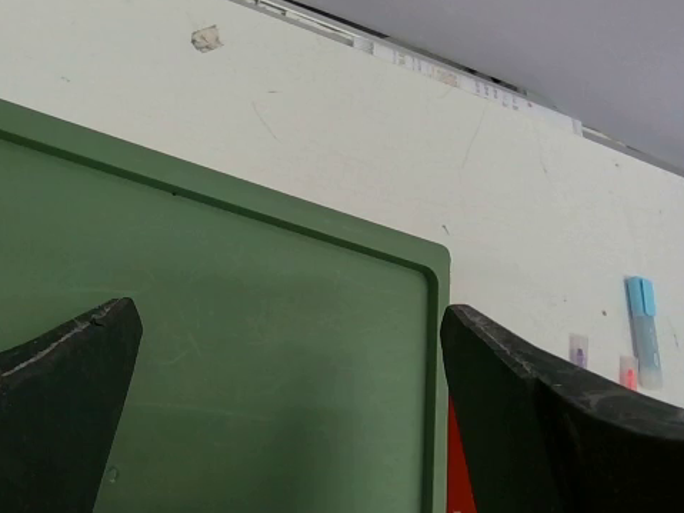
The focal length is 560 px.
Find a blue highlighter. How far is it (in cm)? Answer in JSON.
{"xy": [641, 347], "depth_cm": 57.3}
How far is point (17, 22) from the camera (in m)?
0.40
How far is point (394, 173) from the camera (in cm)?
50.8
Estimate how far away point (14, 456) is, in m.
0.09
